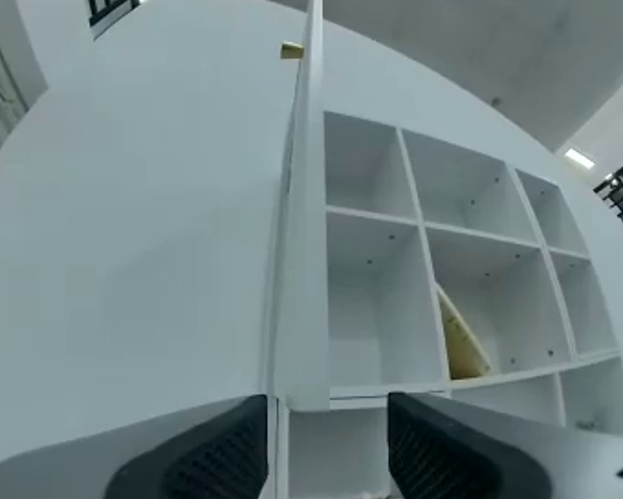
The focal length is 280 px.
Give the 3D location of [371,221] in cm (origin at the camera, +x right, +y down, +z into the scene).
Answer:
(12.0, -5.8, 55.0)

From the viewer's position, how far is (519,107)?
13.375 feet

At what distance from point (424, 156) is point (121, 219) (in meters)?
0.91

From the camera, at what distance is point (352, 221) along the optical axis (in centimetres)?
55.2

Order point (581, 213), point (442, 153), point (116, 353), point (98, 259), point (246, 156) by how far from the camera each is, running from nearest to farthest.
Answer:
point (116, 353) → point (98, 259) → point (442, 153) → point (246, 156) → point (581, 213)

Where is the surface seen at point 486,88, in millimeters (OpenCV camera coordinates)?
(3063, -2911, 4029)

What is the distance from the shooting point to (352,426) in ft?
1.81

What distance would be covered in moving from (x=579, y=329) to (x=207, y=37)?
2148mm

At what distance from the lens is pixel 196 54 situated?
1.19 meters

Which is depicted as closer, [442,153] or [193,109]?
[442,153]

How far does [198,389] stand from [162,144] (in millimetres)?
789

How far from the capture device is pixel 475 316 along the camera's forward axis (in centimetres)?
75.3

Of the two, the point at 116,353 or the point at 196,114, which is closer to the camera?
the point at 116,353

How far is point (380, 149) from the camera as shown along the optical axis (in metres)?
0.77

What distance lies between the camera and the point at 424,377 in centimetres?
46.1

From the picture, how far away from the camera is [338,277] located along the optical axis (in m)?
0.72

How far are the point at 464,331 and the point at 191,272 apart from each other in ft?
2.15
